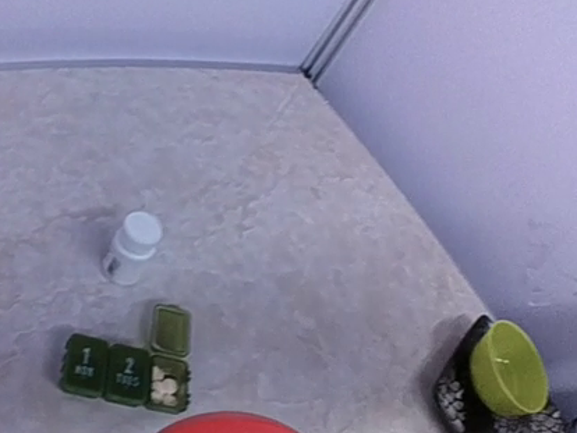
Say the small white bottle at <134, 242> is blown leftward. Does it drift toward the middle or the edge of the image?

the edge

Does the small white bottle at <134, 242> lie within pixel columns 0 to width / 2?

yes

